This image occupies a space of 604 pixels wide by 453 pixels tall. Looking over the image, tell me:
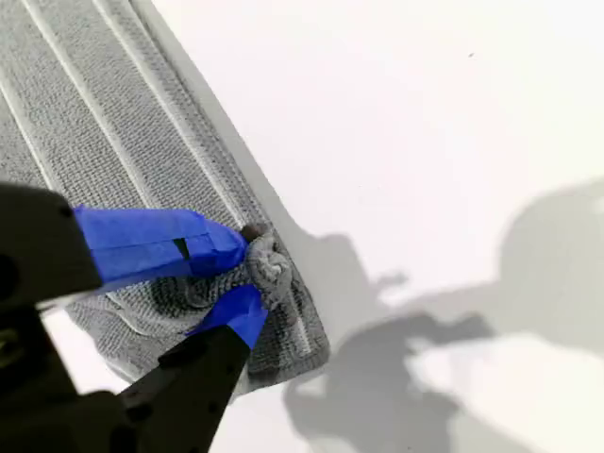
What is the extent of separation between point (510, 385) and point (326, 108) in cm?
10.9

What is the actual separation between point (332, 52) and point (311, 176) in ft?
0.135

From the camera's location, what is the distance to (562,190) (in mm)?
121

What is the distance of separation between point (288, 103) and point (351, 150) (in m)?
0.028

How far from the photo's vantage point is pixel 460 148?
0.129 meters

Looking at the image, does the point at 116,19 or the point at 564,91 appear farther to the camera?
the point at 116,19

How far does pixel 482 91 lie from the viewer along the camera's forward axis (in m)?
0.123

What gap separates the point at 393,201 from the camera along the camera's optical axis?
0.141 meters

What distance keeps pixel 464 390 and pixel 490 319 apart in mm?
27

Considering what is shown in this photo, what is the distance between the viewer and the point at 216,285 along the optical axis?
13.8 cm

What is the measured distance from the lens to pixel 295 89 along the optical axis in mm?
147

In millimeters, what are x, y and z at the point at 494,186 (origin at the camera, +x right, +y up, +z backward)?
(56, 12, -128)

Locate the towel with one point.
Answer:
(85, 123)

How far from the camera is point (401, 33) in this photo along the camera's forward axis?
129 millimetres

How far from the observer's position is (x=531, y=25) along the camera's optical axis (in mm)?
115

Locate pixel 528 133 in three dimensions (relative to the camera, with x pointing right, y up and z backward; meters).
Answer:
(0.063, 0.026, -0.121)
